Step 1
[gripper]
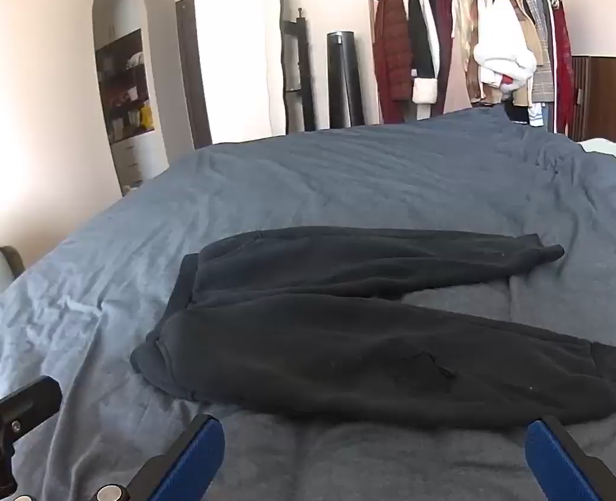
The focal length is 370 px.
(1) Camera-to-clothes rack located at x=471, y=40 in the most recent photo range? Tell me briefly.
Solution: I'd estimate 1.30 metres.
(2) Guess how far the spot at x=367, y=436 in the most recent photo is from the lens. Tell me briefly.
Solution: About 0.26 metres.
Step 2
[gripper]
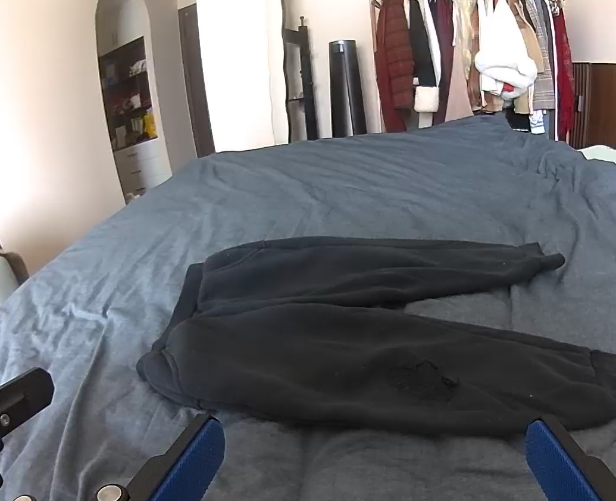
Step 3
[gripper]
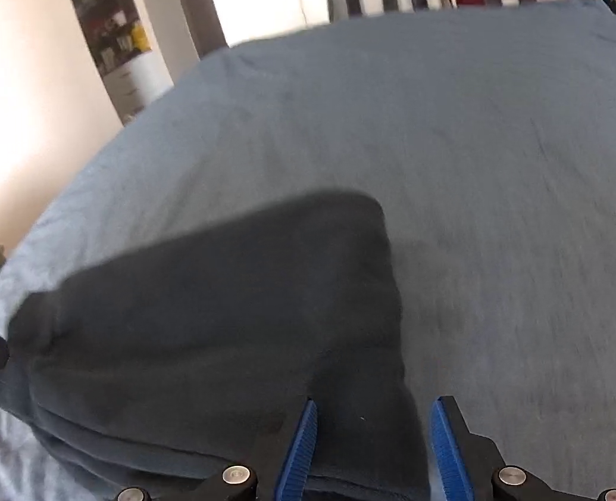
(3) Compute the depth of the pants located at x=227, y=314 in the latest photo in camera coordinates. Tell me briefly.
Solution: About 0.17 metres from the camera.
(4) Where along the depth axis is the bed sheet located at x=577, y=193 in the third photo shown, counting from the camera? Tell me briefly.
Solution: Looks like 0.24 metres.
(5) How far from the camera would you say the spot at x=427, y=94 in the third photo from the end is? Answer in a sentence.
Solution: The spot at x=427, y=94 in the third photo from the end sits about 1.41 metres away.
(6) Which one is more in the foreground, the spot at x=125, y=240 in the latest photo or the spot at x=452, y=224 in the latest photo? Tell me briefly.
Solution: The spot at x=452, y=224 in the latest photo is closest.
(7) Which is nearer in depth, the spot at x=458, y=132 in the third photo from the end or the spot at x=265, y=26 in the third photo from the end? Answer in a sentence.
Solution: Pretty sure it's the spot at x=458, y=132 in the third photo from the end.
